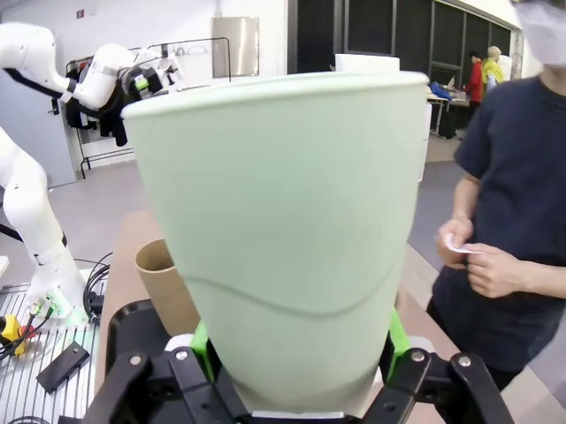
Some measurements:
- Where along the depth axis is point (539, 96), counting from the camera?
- 41.1 cm
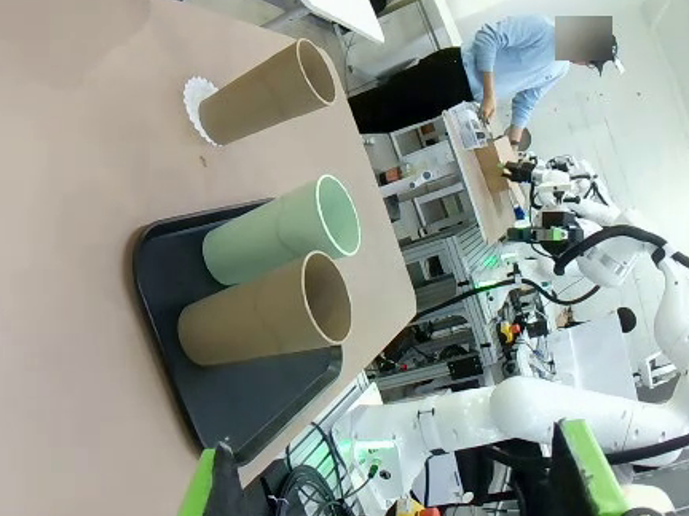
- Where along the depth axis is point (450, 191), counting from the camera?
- 303.2 cm
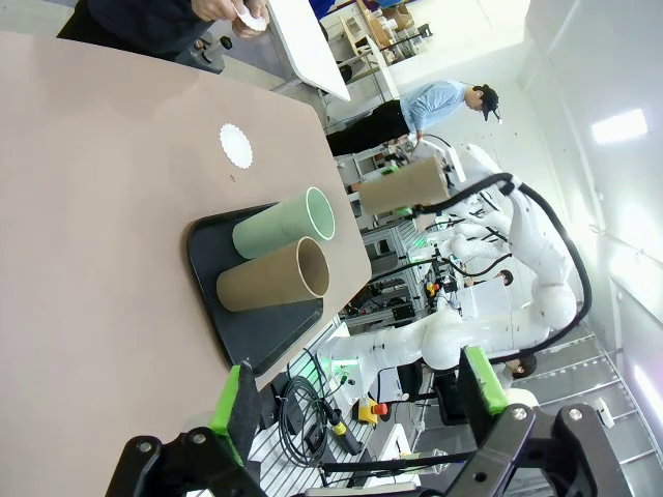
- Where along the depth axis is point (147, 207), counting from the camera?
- 47.4 cm
